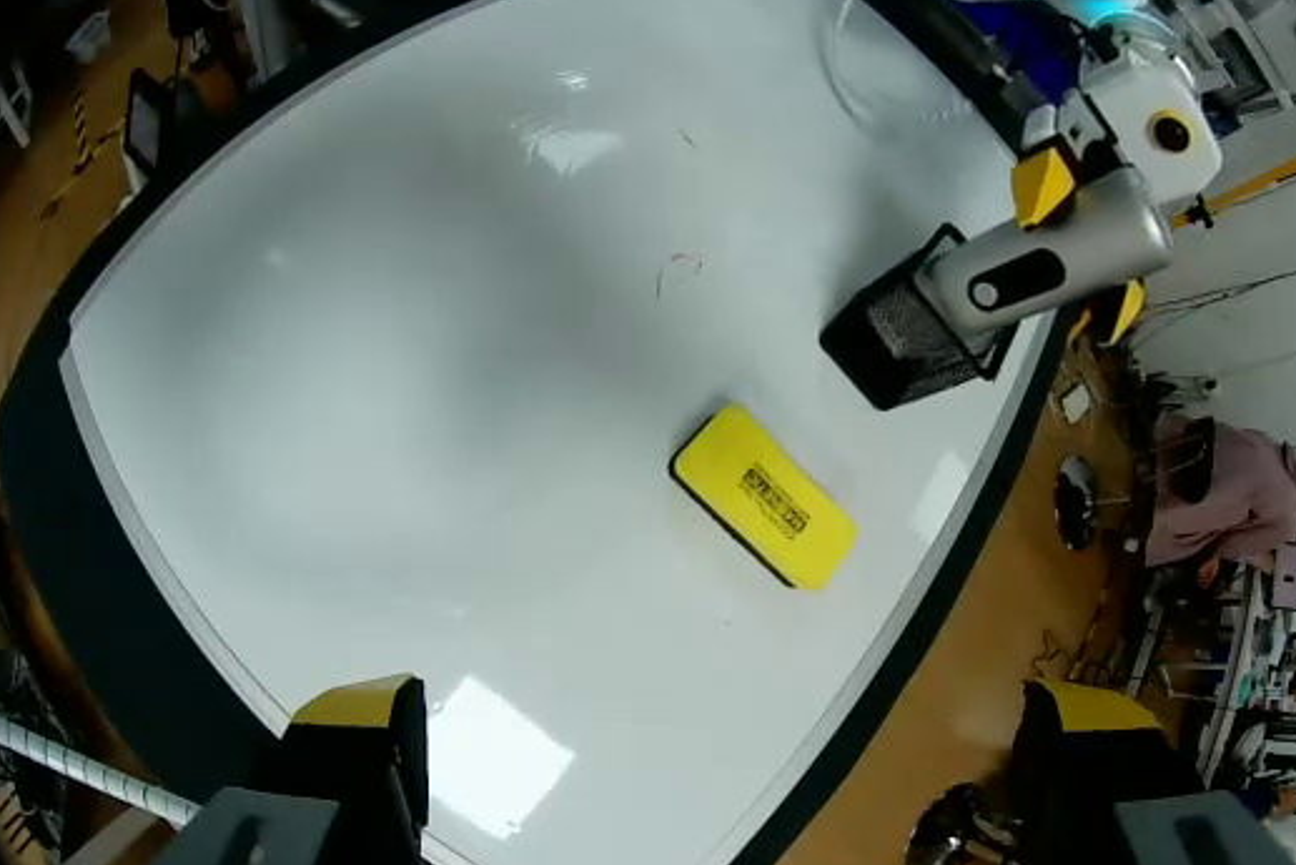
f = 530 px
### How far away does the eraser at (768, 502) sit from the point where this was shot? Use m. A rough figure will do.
0.28 metres

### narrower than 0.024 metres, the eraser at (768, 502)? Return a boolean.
false

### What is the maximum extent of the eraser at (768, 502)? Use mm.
114 millimetres

